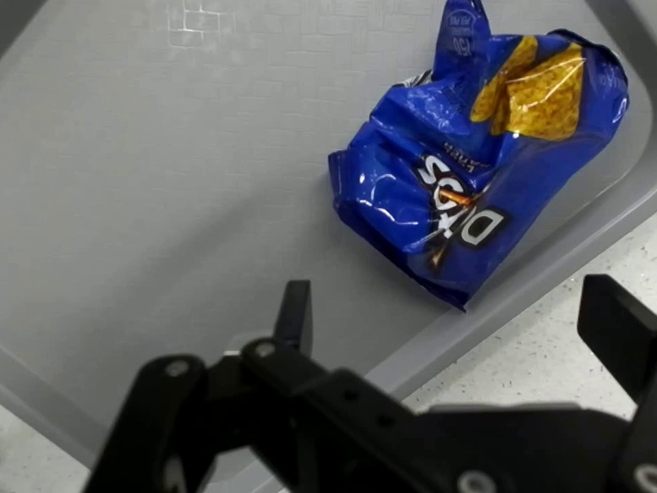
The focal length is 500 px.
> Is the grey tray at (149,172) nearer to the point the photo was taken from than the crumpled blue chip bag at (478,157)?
No
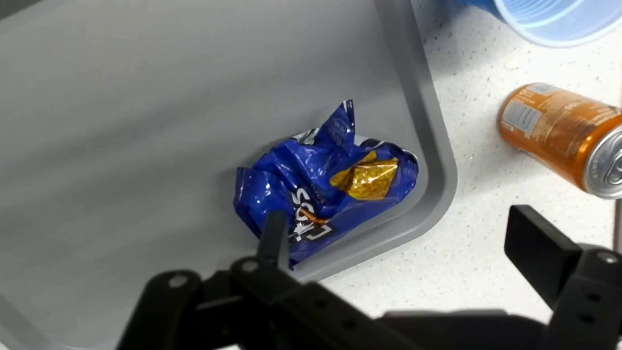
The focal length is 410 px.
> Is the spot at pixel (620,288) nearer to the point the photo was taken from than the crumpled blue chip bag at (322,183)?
Yes
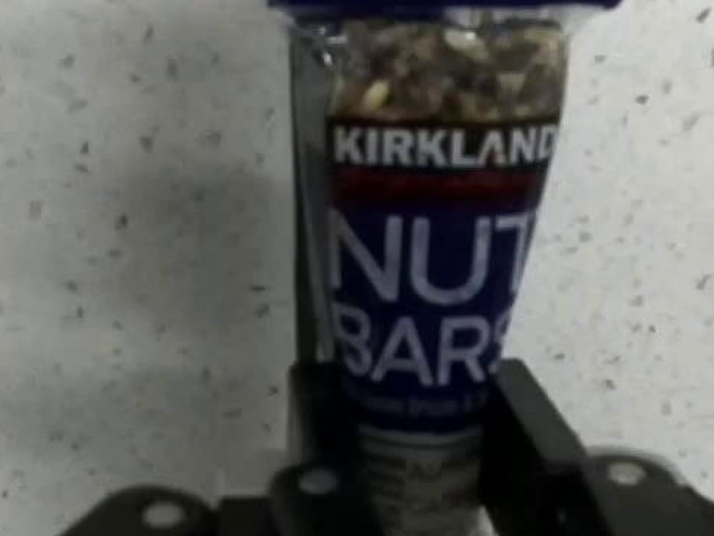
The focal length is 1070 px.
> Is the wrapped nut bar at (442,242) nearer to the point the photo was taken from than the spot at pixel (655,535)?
No
